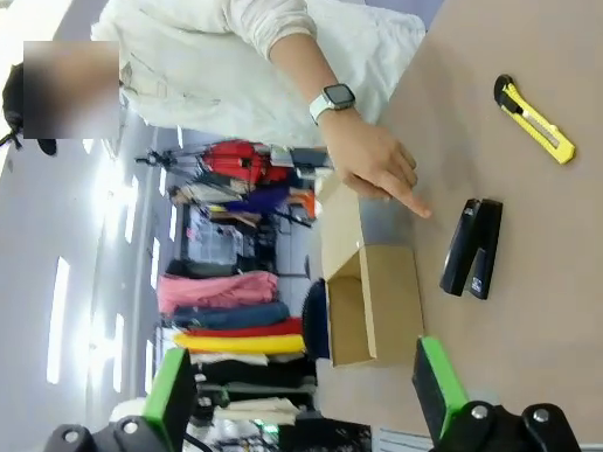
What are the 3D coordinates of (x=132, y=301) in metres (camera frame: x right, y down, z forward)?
(-2.590, 1.167, 6.091)

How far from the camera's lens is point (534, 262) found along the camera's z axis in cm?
39.0

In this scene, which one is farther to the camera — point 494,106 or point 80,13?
point 80,13

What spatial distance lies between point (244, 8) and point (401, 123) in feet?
1.095

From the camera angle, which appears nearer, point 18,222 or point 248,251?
point 18,222

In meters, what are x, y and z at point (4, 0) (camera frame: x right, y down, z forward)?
(-2.493, -1.901, 2.563)

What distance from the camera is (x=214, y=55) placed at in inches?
29.90

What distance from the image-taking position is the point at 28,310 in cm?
258.3

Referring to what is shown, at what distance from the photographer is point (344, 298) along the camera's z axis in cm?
85.5

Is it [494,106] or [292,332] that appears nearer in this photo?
[494,106]

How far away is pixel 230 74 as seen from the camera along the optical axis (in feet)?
2.563

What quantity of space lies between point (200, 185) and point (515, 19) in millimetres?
4334

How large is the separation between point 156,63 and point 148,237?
6718 mm

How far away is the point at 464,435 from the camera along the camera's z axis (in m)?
0.089

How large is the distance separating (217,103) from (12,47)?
7.709 feet

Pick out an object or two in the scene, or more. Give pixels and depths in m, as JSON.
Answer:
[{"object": "stapler", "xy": [473, 249], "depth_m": 0.460}, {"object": "box", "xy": [371, 287], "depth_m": 0.628}]

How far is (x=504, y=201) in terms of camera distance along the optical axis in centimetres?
44.3

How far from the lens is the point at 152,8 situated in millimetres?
697
